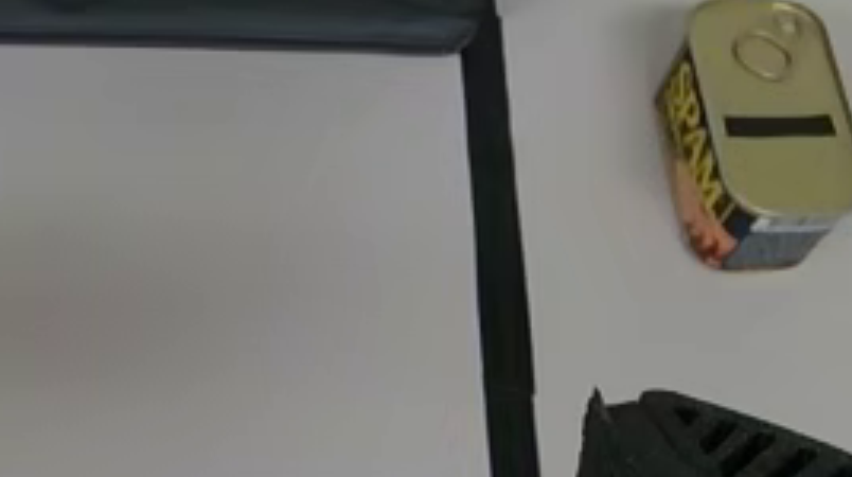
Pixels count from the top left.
**Is it true that the small gold-lidded rectangular tin seen at column 758, row 122 is anywhere but the right half of the image?**
No

**To make the centring error on the small gold-lidded rectangular tin seen at column 758, row 122 worse, should the camera be rotated right or left?**
Left

